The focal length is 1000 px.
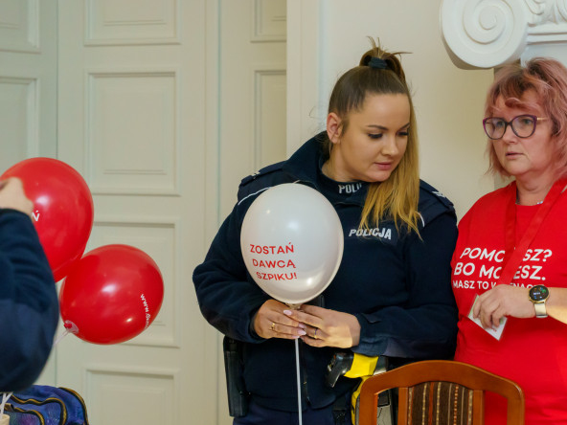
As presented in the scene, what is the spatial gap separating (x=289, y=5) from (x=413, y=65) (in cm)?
45

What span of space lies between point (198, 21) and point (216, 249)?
4.33 feet

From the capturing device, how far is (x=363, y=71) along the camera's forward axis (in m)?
2.64

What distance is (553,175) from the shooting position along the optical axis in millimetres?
2401

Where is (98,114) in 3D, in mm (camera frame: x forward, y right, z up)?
(3969, -730, 387)

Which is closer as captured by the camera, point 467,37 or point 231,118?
point 467,37

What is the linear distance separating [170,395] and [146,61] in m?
1.29

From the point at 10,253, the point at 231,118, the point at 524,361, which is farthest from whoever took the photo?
the point at 231,118

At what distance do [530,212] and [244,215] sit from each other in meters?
0.74

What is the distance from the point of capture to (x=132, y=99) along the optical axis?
12.8 feet

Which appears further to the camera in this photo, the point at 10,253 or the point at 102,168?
the point at 102,168

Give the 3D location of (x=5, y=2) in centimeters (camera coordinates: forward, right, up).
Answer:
(385, -106, 80)

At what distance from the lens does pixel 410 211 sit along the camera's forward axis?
2.59m

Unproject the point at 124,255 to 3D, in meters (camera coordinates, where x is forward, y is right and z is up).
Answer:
(2.52, -0.40, -0.11)

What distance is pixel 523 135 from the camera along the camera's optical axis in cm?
236

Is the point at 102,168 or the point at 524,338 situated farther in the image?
the point at 102,168

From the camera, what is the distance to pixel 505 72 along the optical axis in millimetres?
2469

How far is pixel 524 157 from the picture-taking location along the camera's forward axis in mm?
2361

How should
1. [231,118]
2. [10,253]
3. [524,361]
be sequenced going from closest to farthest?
1. [10,253]
2. [524,361]
3. [231,118]

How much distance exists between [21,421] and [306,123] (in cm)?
131

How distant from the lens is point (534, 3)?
2640mm

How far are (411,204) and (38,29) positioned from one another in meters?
1.98

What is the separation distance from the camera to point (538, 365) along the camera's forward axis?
228cm
